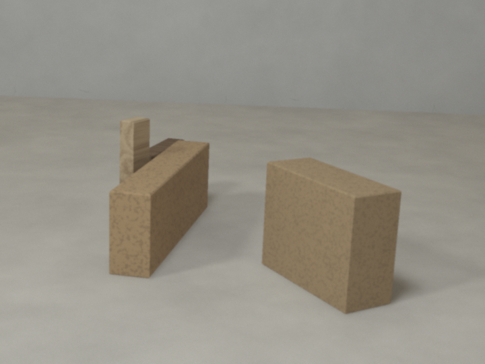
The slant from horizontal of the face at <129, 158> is 90°.
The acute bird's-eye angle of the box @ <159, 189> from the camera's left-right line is 80°.
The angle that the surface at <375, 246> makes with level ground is 90°.
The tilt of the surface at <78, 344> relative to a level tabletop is 0°.
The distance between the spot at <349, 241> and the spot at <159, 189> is 12 centimeters.
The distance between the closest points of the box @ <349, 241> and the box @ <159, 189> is 6 centimeters.
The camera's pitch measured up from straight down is 75°.
